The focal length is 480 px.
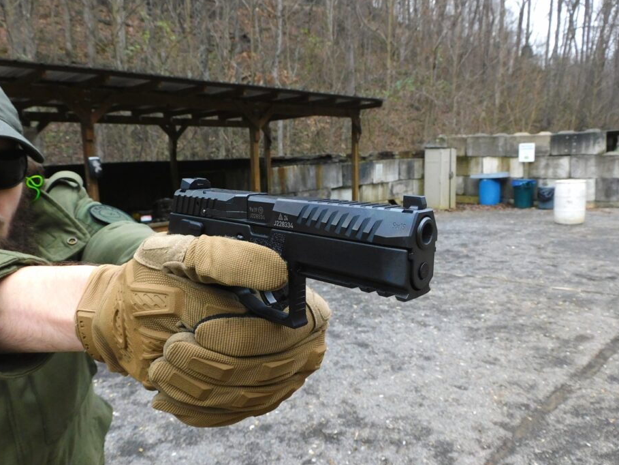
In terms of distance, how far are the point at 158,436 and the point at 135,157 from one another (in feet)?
50.9

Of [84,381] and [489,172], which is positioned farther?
[489,172]

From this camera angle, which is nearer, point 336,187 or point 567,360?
point 567,360

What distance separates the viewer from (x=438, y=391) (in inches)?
150

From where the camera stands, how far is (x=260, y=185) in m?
11.2

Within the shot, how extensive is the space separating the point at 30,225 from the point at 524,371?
3924 millimetres

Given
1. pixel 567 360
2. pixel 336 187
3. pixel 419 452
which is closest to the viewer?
pixel 419 452

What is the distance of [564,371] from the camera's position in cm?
409

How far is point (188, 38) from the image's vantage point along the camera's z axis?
57.0ft

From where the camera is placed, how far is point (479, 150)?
14756mm

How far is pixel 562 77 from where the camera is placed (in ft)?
80.1

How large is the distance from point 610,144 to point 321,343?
18.9 metres

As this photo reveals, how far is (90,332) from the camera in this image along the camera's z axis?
1.10m

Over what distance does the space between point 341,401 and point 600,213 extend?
11779mm

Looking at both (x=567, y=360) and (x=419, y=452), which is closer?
(x=419, y=452)

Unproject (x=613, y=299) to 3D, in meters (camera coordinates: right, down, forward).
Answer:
(3.72, 0.82, 5.92)

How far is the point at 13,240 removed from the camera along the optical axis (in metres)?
1.64

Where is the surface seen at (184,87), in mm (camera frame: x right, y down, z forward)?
(-2130, -2468, 8142)

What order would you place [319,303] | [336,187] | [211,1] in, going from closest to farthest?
1. [319,303]
2. [336,187]
3. [211,1]

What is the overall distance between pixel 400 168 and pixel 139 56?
32.7 ft

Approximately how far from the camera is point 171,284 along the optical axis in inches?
44.5

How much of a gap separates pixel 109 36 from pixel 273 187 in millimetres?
10797

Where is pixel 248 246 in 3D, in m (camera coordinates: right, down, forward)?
(-0.15, 0.03, 1.16)
